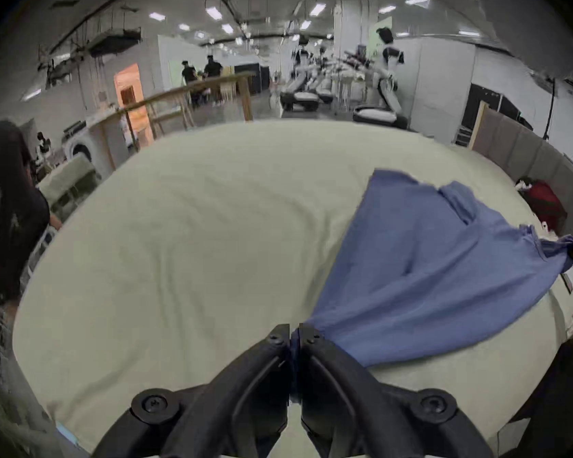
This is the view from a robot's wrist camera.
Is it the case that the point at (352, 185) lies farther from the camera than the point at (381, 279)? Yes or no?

Yes

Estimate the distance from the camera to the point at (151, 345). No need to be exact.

16 cm

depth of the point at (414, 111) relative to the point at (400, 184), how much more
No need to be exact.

196 cm

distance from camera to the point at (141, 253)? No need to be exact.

26 cm

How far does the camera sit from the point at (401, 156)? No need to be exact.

55 cm

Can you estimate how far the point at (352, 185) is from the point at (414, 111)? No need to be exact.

329 cm

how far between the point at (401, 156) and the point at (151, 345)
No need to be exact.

77 cm

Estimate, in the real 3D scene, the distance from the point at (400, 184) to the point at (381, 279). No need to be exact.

27 cm

